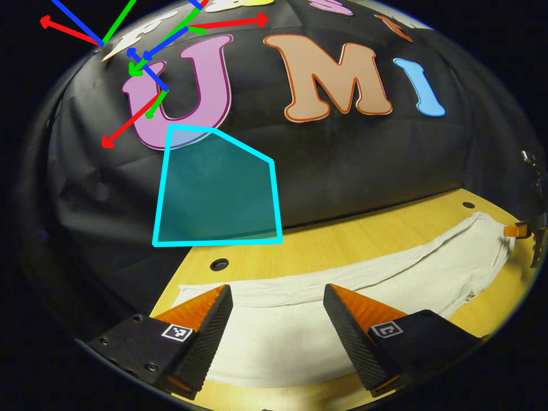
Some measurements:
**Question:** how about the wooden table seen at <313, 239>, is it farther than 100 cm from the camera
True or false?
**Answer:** False

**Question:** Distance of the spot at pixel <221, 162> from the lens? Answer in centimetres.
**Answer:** 39.9 cm

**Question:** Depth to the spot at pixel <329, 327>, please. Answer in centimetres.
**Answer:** 21.6 cm

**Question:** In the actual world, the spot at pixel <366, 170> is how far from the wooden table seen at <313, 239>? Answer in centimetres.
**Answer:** 26.5 cm

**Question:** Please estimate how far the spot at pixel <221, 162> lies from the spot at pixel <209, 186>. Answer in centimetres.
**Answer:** 7.5 cm

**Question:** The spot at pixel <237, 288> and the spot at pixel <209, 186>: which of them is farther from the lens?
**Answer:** The spot at pixel <209, 186>

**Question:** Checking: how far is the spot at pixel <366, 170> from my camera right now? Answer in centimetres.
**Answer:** 45.6 cm

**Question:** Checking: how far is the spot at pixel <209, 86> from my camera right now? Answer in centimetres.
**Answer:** 29.8 cm

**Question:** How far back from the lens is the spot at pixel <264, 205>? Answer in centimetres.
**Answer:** 47.6 cm

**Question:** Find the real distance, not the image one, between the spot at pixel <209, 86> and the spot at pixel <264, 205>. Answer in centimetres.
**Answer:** 36.2 cm

